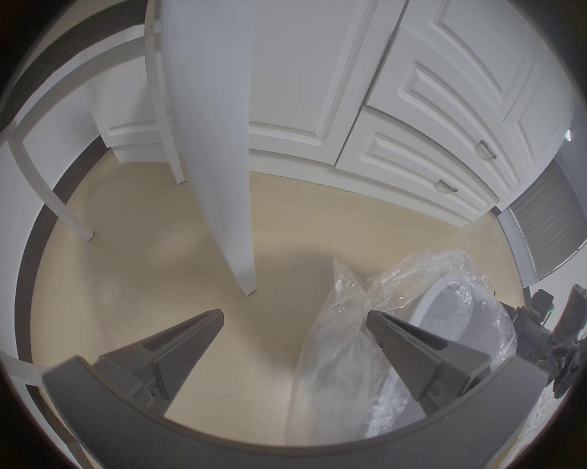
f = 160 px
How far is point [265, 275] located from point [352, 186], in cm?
37.4cm

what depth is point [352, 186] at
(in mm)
475mm

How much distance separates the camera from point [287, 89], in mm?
249mm

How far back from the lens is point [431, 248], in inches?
17.8in

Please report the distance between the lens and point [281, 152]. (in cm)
38.3cm

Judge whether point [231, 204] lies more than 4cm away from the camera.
yes

